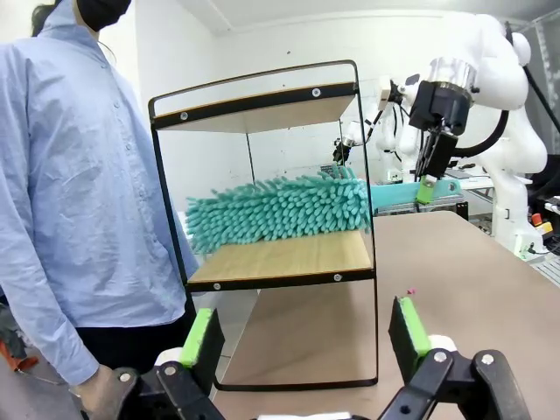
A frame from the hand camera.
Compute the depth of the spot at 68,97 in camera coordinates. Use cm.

Roughly 39.8 centimeters.

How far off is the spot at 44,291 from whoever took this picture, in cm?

Somewhere near 33.8 centimeters.

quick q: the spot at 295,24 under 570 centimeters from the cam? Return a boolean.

true

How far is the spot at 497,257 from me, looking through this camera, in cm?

About 60.5 centimeters.

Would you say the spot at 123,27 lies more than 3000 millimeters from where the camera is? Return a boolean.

false

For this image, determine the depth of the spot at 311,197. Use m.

I'd estimate 0.450 meters.

